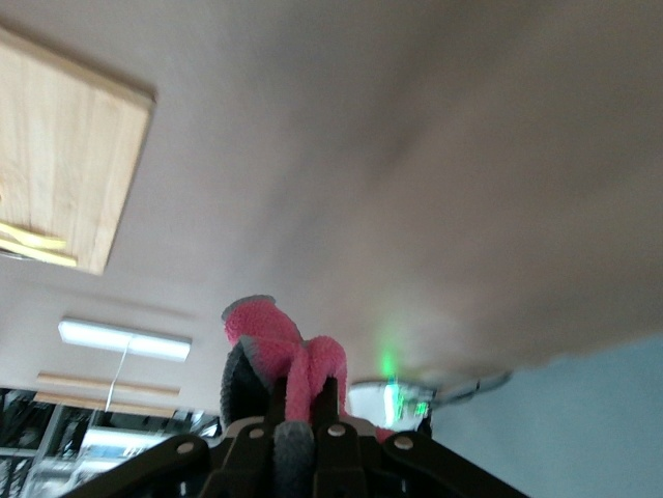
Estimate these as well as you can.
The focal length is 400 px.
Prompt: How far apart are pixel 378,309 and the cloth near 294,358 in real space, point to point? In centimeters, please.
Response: 51.9

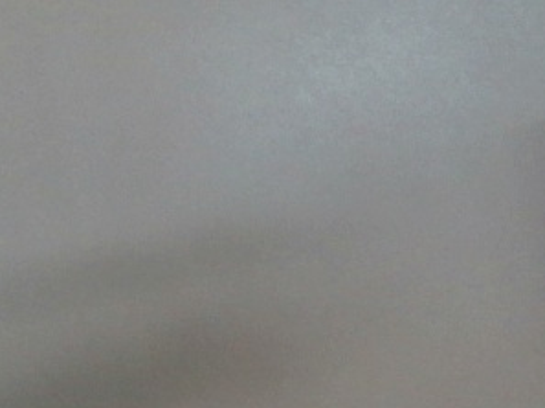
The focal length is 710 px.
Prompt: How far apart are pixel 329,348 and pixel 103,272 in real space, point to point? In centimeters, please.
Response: 19.7

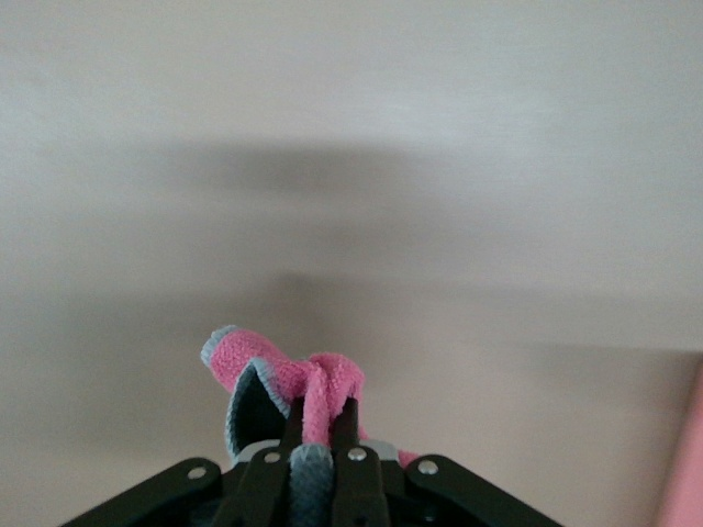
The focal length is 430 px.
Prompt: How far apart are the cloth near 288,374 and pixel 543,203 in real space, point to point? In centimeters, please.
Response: 21.9

